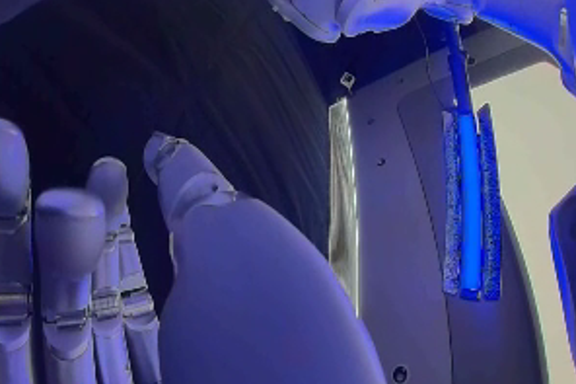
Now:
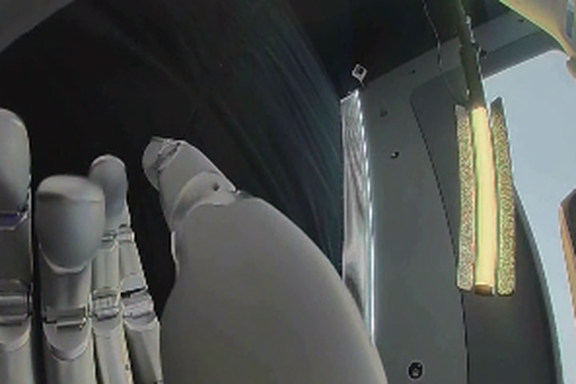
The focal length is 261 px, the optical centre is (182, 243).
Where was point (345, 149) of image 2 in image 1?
[332, 154]
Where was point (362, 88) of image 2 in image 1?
[350, 96]
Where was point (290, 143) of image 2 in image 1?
[277, 146]
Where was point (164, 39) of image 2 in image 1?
[152, 38]
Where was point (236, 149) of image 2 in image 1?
[222, 150]
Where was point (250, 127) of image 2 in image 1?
[236, 129]
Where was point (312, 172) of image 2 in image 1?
[298, 176]
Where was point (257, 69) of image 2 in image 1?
[246, 71]
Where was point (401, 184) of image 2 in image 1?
[387, 190]
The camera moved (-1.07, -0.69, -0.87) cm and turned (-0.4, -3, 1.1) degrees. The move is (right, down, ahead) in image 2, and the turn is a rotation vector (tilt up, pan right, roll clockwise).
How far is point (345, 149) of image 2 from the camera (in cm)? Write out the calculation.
Match in image 1: (332, 154)
Lens distortion: too large to triangulate
Depth by eye ≈ 227.2 cm
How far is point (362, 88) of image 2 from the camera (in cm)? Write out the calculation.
Match in image 1: (350, 96)
Lens distortion: too large to triangulate
Depth by eye ≈ 267.0 cm
